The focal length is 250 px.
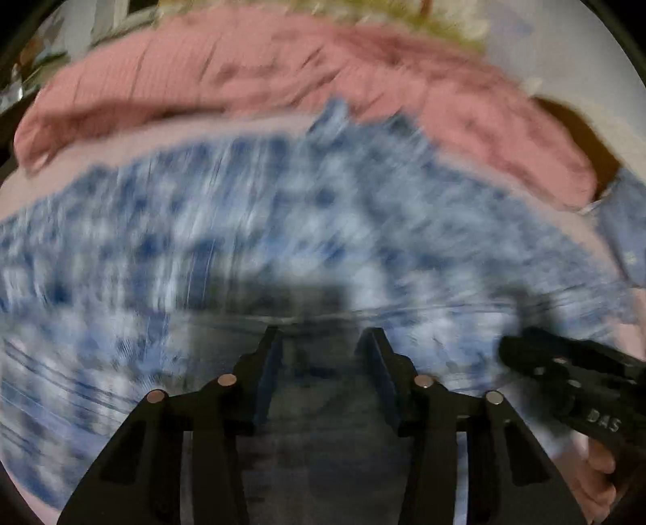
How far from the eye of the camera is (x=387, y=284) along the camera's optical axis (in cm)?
16.2

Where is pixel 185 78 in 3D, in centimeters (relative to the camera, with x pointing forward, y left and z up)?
(25.2, 20.9, 29.4)

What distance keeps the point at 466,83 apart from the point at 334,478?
69.3cm

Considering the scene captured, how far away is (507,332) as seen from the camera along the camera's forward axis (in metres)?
0.154

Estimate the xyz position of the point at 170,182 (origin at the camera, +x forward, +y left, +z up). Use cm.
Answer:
(19.1, 14.2, 8.2)

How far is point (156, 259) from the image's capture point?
0.138 metres

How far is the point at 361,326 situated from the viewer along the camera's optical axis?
0.453 ft

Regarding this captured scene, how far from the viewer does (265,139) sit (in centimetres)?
26.4

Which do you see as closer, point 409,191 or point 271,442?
point 271,442

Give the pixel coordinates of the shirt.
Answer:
(283, 226)

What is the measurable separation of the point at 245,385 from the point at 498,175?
1.778 feet

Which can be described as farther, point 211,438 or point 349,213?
point 349,213

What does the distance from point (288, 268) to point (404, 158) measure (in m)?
0.241

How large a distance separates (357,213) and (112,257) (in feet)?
0.652

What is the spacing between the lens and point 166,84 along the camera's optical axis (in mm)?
239

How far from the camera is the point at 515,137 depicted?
1.208 feet

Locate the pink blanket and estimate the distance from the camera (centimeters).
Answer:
(259,69), 31.1 centimeters

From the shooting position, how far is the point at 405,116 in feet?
1.031

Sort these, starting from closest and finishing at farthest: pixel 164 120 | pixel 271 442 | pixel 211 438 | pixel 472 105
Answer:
pixel 211 438 → pixel 271 442 → pixel 164 120 → pixel 472 105
